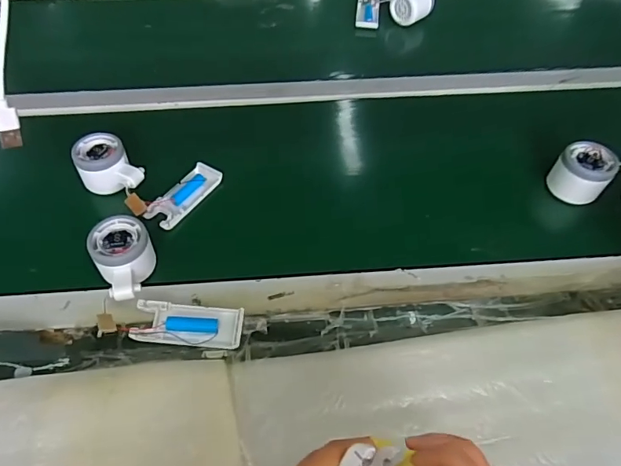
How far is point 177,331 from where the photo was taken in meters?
0.425

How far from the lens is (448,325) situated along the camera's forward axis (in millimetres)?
460

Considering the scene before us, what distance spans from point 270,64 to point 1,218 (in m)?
0.524

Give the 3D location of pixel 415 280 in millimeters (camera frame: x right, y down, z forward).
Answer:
(109, 50, 491)

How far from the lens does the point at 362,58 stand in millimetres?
840

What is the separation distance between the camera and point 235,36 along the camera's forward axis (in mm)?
827

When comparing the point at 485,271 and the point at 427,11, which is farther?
the point at 427,11

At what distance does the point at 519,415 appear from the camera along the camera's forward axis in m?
0.411

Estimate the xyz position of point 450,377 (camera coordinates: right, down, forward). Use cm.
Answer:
(12.4, 13.0, 42.0)

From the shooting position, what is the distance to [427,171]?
2.543ft

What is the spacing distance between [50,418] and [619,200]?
2.160ft

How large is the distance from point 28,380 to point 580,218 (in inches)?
25.50

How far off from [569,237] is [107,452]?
0.586 metres

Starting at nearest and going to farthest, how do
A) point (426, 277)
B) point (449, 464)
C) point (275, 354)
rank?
point (449, 464)
point (275, 354)
point (426, 277)

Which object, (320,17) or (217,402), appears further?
(320,17)

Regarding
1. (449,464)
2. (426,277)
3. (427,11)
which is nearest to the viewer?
(449,464)

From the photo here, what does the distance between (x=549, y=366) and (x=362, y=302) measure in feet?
0.580

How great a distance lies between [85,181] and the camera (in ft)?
1.733

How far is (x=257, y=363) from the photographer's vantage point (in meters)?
0.416

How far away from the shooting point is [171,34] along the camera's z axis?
799 mm

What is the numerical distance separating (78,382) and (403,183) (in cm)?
59.5

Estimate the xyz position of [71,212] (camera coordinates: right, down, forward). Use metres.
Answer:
(-0.399, -0.034, 0.736)

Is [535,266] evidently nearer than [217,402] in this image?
No
